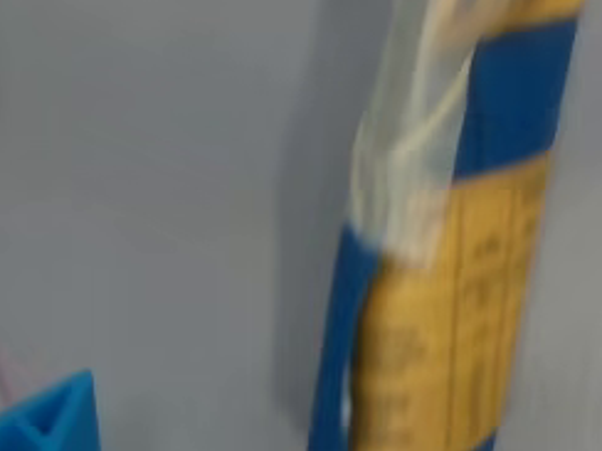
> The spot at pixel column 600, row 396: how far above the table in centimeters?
0.0 cm
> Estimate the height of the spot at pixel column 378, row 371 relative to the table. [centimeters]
3.5 cm
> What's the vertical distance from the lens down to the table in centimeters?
26.2 cm
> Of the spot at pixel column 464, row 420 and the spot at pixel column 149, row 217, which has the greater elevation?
the spot at pixel column 464, row 420
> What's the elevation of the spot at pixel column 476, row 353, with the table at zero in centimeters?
2.6 cm
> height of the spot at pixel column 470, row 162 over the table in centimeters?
3.2 cm
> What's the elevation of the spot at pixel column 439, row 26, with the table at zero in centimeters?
3.5 cm
